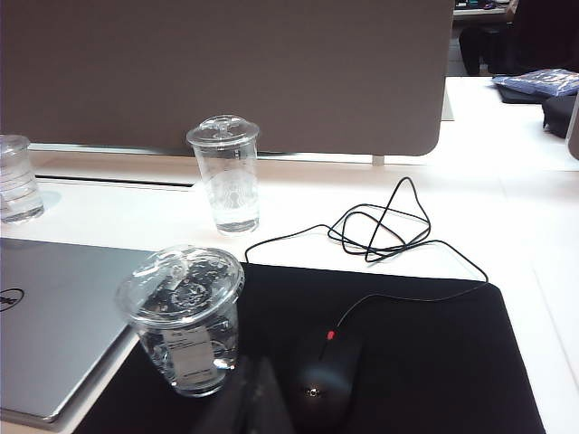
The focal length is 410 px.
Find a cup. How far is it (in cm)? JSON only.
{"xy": [222, 142], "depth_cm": 50.6}
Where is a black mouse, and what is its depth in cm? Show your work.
Pixel: (320, 382)
Opposite edges: (291, 371), (353, 385)
Size in the image = sqrt((353 - 291)^2 + (385 - 371)^2) = 64 px
Physical size: about 5.1 cm
Depth = focal length * physical size / size in the image = 410 * 5.1 / 64 = 32.7 cm
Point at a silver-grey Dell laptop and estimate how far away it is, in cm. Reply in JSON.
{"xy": [63, 329], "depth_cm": 41.3}
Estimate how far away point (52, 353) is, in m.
0.386
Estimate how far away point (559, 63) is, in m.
2.705
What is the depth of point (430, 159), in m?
0.772
